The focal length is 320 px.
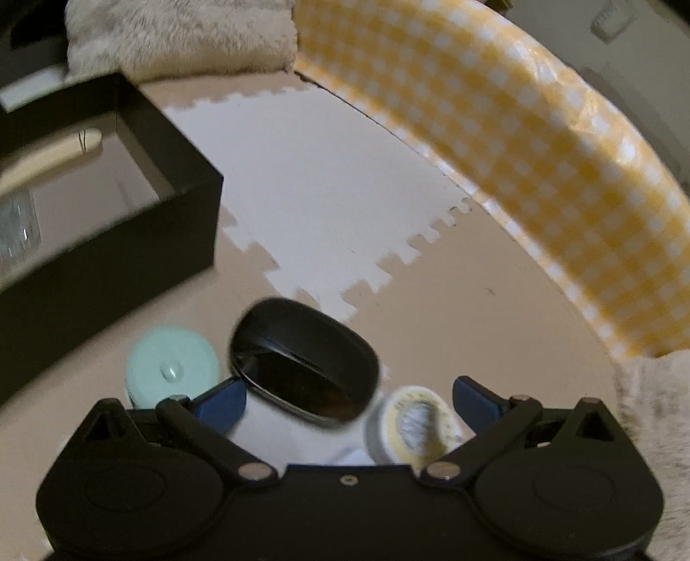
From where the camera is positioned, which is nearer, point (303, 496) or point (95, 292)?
point (303, 496)

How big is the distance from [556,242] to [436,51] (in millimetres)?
272

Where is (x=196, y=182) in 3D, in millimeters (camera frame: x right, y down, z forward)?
(-85, -63, 152)

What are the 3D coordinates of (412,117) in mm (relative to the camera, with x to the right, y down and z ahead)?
(80, -242, 375)

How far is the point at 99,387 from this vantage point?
4.67 inches

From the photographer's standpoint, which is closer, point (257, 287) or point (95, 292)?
point (95, 292)

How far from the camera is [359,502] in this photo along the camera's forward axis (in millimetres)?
48

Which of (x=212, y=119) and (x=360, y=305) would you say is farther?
(x=212, y=119)

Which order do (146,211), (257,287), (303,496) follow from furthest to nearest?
(257,287) → (146,211) → (303,496)

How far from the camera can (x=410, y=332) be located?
0.217 meters

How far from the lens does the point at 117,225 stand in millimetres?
99

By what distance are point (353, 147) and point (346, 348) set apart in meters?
0.267

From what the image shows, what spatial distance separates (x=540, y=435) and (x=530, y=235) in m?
0.349

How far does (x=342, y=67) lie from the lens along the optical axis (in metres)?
0.388

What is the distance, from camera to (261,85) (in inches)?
13.93

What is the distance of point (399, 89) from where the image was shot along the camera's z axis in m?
0.355

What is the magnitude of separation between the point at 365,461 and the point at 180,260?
144 mm

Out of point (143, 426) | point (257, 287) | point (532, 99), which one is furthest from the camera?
point (532, 99)

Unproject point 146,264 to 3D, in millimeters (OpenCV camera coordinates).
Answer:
(-97, -16, 128)

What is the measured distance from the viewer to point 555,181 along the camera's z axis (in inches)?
11.30

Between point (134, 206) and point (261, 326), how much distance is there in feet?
0.467

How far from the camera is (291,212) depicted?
236 mm

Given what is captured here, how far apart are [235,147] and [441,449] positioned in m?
0.288
